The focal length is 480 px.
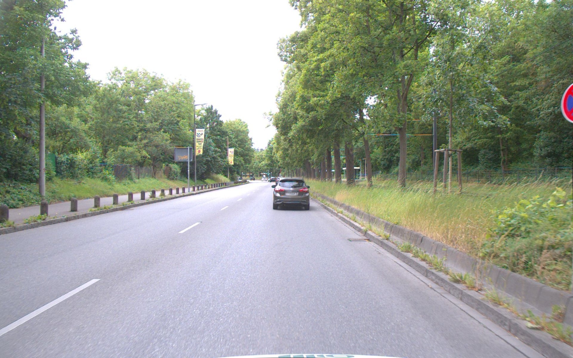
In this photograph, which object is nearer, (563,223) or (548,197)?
(563,223)

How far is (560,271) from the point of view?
5.55m

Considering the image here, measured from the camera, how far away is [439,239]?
8983mm

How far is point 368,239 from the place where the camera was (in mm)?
12317

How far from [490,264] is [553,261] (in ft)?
2.42

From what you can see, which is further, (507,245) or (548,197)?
(548,197)

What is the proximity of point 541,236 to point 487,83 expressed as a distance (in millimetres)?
8625

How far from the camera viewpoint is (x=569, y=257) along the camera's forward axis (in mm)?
5988

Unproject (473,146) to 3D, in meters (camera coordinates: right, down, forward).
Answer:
(17.47, -2.69, 46.22)

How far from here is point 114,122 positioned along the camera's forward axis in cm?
5169

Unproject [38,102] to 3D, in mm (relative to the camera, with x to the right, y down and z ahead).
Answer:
(-12160, -3358, 23176)

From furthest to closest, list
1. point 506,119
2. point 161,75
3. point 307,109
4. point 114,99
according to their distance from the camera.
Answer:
point 161,75, point 114,99, point 506,119, point 307,109

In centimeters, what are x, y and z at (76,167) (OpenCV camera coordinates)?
(-1430, -53, 3213)

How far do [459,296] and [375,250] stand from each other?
161 inches

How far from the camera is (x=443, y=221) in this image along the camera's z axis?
9359 millimetres

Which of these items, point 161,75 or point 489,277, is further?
point 161,75

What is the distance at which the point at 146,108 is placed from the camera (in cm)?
6668

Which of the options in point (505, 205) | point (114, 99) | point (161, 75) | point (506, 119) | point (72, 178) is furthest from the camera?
point (161, 75)

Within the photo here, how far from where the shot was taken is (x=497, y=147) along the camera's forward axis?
42969 millimetres

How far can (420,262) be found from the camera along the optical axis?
8242 mm

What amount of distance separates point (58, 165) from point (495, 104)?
26179mm

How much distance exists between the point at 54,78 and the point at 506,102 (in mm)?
20614

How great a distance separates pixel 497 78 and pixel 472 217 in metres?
7.59
